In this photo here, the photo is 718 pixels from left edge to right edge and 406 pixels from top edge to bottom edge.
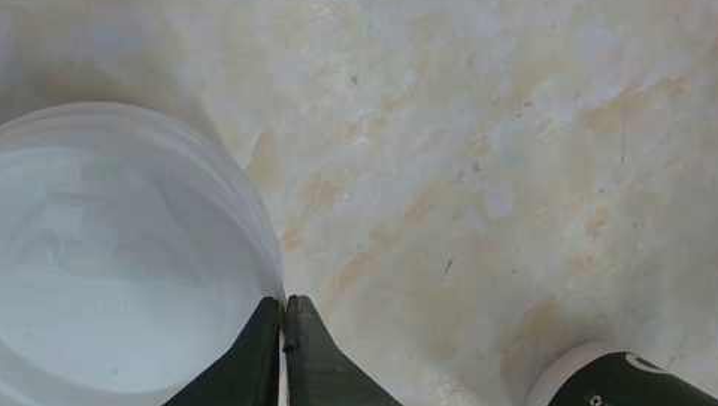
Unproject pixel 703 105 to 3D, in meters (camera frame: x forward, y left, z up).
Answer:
(0.282, -0.139, 0.040)

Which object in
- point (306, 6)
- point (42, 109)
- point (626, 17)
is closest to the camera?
point (42, 109)

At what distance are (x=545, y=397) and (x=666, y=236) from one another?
9.1cm

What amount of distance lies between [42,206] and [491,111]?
15.0cm

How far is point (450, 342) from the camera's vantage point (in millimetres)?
267

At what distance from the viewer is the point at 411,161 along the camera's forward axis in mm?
223

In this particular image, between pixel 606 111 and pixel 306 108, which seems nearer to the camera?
pixel 306 108

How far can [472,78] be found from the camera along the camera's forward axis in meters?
0.222

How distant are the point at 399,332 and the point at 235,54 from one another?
0.414 ft

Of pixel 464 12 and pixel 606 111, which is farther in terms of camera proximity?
pixel 606 111

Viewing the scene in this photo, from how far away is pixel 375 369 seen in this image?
253 mm

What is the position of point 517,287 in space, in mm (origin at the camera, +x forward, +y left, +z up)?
(273, -64, -35)

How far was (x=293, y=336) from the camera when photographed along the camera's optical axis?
0.115 meters

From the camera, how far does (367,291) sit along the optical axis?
9.31 inches

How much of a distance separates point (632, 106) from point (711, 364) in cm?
18.7

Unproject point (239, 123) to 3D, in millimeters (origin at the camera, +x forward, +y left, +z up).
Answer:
(188, 36, 23)

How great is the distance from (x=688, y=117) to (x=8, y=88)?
0.255m

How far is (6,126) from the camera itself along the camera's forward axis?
157mm

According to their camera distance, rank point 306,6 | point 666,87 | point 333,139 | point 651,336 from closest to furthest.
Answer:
point 306,6, point 333,139, point 666,87, point 651,336

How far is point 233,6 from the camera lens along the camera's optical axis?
0.175 meters

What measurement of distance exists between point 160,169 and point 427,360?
152 millimetres

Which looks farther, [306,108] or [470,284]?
[470,284]

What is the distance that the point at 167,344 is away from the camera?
7.03 inches
